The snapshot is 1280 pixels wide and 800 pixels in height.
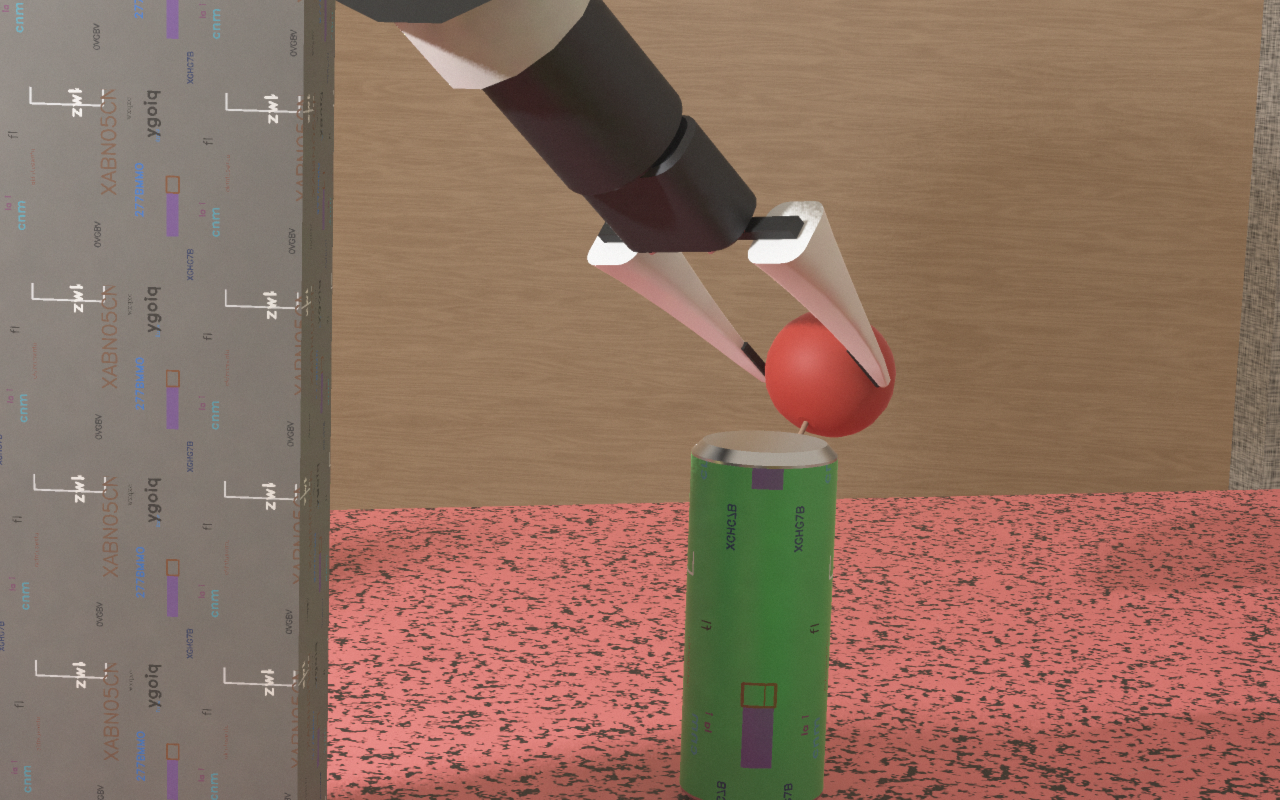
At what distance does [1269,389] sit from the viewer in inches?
76.23

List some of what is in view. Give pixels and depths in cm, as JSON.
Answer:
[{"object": "can", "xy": [758, 616], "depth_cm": 83.9}]

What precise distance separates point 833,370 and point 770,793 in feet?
0.853

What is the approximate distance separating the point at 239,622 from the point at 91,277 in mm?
107

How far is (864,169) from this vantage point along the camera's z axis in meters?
3.242

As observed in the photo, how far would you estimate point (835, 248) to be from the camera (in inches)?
39.01

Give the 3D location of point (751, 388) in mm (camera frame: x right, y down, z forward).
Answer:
(156, -16, 3309)

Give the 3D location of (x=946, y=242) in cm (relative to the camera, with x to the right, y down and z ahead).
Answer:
(42.0, -21.6, 324.2)

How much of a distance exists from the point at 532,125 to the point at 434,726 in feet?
0.800

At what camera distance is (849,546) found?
1.302m

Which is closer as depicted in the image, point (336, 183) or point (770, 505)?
point (770, 505)

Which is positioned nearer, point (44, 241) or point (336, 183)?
point (44, 241)

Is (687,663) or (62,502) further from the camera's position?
(687,663)

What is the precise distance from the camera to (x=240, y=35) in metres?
0.657

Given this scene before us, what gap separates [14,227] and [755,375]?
0.494 m

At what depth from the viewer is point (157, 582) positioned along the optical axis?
68.3cm

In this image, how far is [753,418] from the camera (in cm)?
331.6

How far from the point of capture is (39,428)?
2.220 ft
